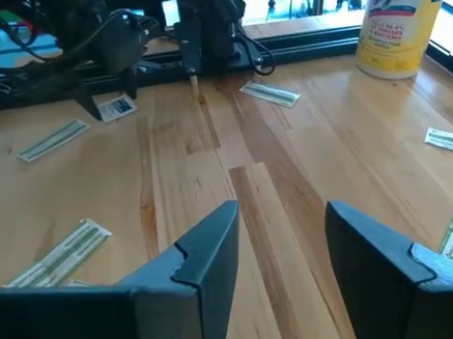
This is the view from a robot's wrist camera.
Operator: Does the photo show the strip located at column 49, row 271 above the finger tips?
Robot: No.
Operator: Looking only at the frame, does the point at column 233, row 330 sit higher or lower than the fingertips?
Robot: Lower.
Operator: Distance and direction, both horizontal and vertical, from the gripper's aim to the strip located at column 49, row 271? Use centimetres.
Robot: 20.2 cm to the left, 15.1 cm down.
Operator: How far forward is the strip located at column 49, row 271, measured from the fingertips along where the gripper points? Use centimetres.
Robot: Approx. 15.4 cm.
